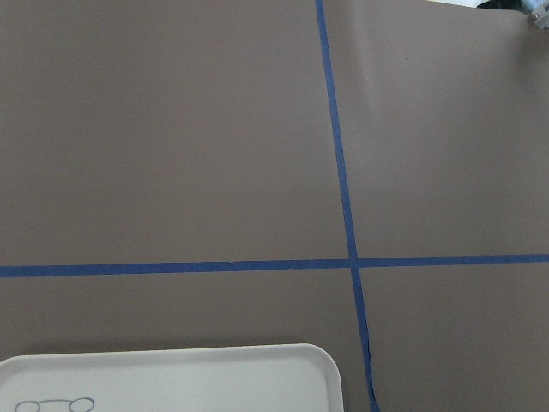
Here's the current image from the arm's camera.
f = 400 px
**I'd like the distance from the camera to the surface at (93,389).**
I'd say 339 millimetres.

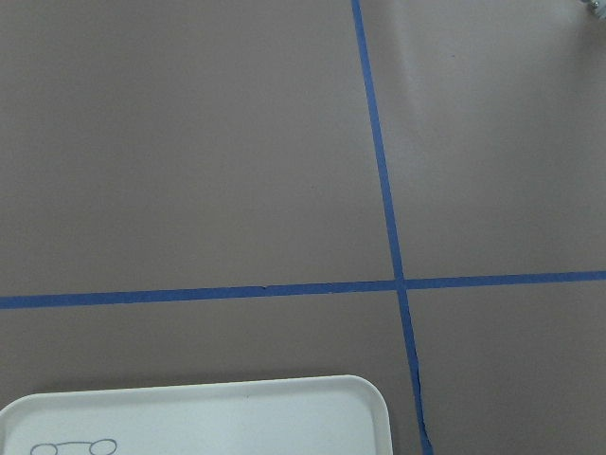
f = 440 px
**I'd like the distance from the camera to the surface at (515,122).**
I'd say 530 millimetres.

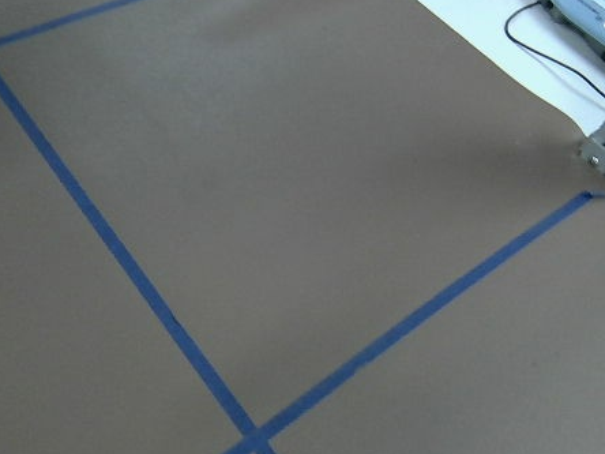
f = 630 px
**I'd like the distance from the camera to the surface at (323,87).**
I'd say 562 millimetres.

